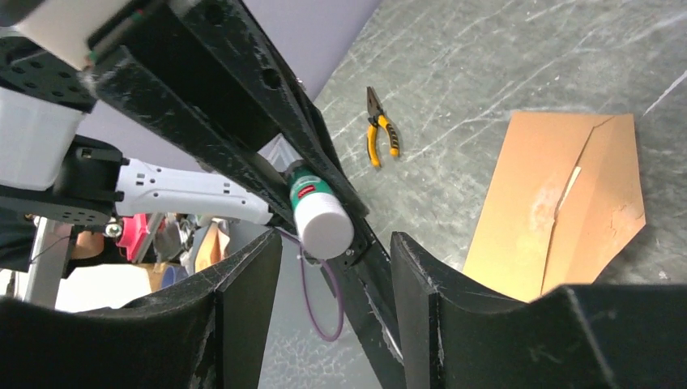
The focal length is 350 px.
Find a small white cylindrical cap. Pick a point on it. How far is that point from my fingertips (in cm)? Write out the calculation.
Where the fingertips would meet: at (336, 237), depth ≈ 14.9 cm
Small white cylindrical cap: at (321, 216), depth ≈ 12.9 cm
Forward = object depth - fingertip depth = 12.9 - 14.9 = -2.0 cm
Right of the fingertips ≈ -0.5 cm
Down from the fingertips ≈ -1.0 cm
Straight-line distance = √(forward² + right² + down²) = √((-2.0)² + (-0.5)² + (-1.0)²) = 2.3 cm
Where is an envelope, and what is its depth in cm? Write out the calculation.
Position in the image: (561, 218)
Edges: (492, 180), (641, 228)
Apparent size = √((641 - 492)² + (228 - 180)²) = 157 px
True size ≈ 16.0 cm
Distance from the camera = focal length × true size / apparent size = 350 × 16.0 / 157 = 35.7 cm
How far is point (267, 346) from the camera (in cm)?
69.3
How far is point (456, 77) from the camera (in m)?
0.523
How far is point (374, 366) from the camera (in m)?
0.505
